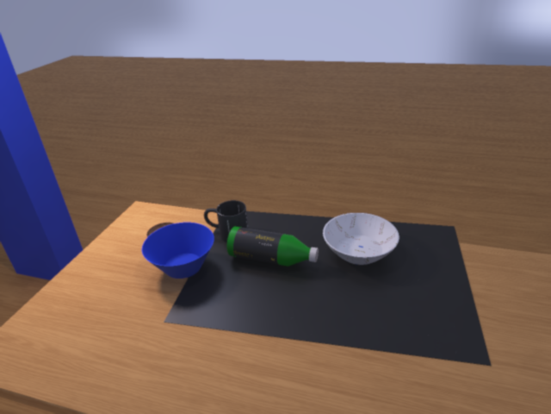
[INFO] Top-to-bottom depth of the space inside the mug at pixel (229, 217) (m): 0.071 meters
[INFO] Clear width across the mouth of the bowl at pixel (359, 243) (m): 0.158 meters
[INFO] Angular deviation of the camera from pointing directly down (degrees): 57°
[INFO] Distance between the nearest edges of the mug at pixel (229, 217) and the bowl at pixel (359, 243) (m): 0.186 meters
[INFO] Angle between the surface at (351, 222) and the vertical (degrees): 33°
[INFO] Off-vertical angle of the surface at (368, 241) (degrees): 89°
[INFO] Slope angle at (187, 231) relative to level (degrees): 62°
